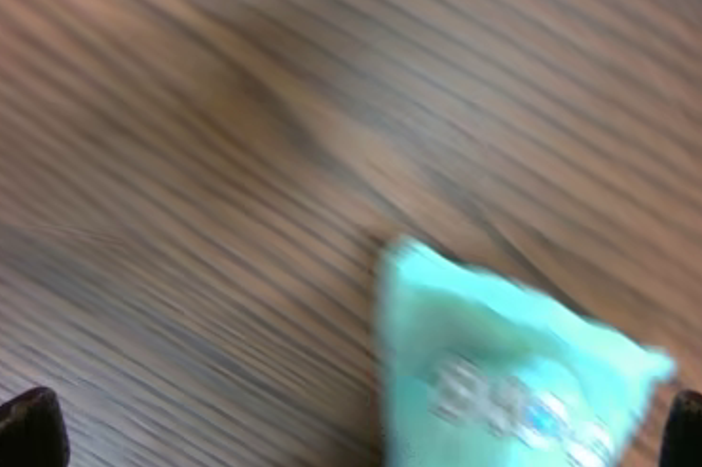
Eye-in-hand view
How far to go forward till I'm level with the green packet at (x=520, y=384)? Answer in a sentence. The fingertips would draw level with the green packet at (x=520, y=384) after a forward move of 6.0cm.
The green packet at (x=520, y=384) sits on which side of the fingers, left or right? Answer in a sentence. In the photo, the green packet at (x=520, y=384) is found to the right of the gripper.
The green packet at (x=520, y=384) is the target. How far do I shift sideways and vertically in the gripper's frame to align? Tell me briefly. It's 4.3cm right and 4.4cm down in the gripper's frame.
